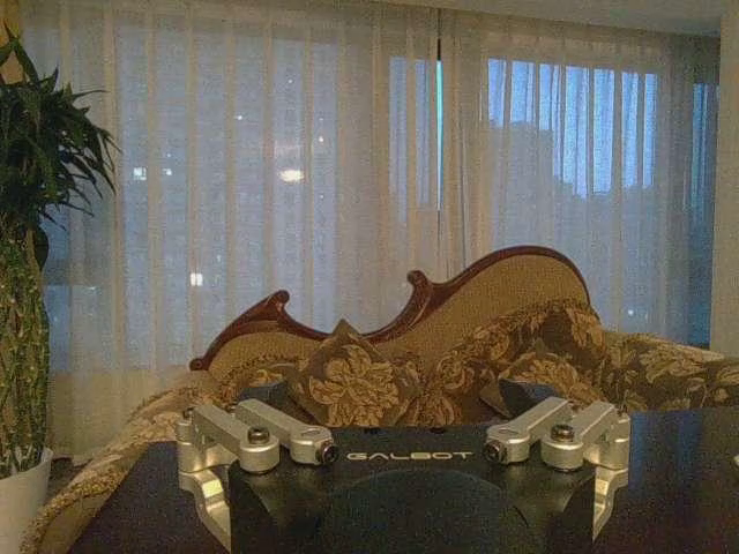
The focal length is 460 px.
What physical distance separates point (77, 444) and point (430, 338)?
1860 mm

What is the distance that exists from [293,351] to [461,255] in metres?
1.311

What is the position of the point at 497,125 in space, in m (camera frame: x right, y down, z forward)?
(0.726, -0.913, 2.623)

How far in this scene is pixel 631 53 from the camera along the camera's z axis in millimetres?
2729

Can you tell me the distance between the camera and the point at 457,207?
2.603 m

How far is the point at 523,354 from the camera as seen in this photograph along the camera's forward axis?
1670 mm

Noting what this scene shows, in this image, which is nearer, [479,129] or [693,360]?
[693,360]

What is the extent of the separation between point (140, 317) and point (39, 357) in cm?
74.2

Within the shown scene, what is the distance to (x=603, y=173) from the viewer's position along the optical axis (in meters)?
2.744

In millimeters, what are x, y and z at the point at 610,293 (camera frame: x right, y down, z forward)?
(1464, 65, 2778)

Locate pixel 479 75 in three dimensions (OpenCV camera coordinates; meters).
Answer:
(0.618, -1.184, 2.583)

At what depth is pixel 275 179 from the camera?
7.867ft

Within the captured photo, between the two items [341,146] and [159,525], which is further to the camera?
[341,146]

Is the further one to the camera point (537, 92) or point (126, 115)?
point (537, 92)

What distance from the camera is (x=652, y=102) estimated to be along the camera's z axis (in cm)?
276.7

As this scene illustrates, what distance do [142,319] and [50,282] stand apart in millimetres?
456

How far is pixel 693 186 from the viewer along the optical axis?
280.5cm

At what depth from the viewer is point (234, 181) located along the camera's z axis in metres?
2.360

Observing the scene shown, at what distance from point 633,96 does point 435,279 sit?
1.670 meters

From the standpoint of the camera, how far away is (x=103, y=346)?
2.281 m

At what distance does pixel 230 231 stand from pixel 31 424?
47.14 inches

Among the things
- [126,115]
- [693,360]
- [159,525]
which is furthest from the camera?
[126,115]

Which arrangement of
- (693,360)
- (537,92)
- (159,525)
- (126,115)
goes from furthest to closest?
(537,92), (126,115), (693,360), (159,525)
